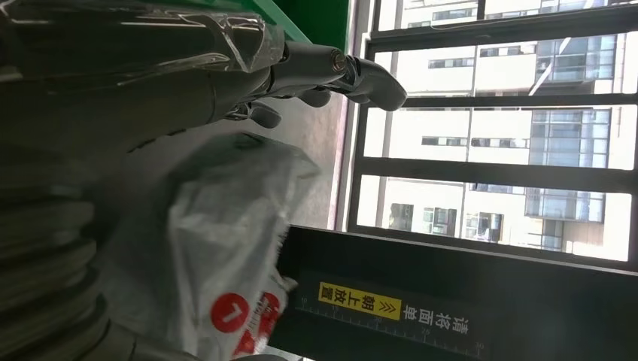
please estimate depth for the point at (290, 287)
=> Approximately 14.5 inches.
